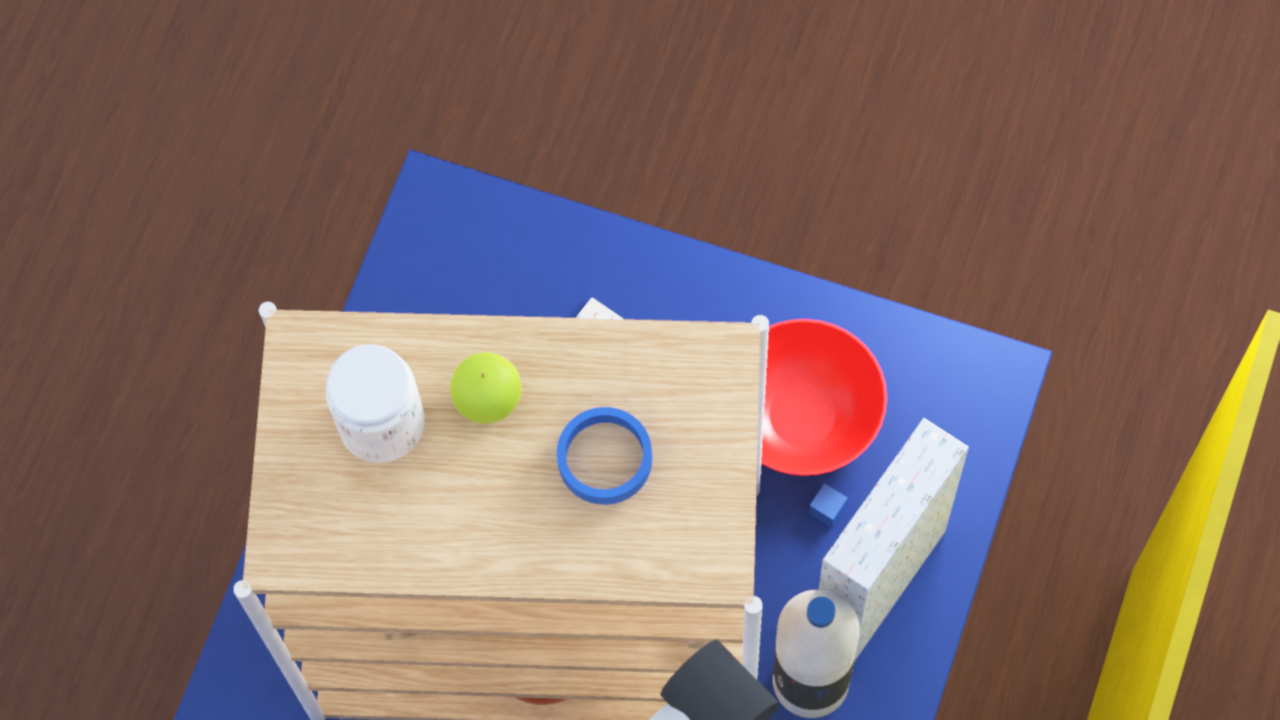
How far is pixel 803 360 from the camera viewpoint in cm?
332.6

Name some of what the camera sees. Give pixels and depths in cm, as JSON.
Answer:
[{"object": "jar", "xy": [375, 403], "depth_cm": 262.4}, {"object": "bowl", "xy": [818, 398], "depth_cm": 332.3}]

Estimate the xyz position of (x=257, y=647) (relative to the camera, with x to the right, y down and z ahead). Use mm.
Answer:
(-444, 334, 3238)

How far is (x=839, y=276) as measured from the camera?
4201 millimetres

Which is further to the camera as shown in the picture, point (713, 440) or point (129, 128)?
point (129, 128)

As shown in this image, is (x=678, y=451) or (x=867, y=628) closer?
(x=678, y=451)

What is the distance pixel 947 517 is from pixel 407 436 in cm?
77.8

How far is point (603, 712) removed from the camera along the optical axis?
3.185 m

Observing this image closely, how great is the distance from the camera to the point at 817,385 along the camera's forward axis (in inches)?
131.02

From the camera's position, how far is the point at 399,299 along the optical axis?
11.100 feet

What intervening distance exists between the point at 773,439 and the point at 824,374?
0.101m

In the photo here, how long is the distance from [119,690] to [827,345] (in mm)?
1293

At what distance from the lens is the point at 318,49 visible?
4353mm

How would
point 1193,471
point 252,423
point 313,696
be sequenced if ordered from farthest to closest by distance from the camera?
point 252,423 > point 1193,471 > point 313,696

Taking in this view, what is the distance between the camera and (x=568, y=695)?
10.026 ft

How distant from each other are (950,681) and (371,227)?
1.111 m

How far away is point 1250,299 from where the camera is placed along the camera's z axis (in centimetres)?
417.3

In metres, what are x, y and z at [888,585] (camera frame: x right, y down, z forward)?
(0.273, 0.248, 3.067)
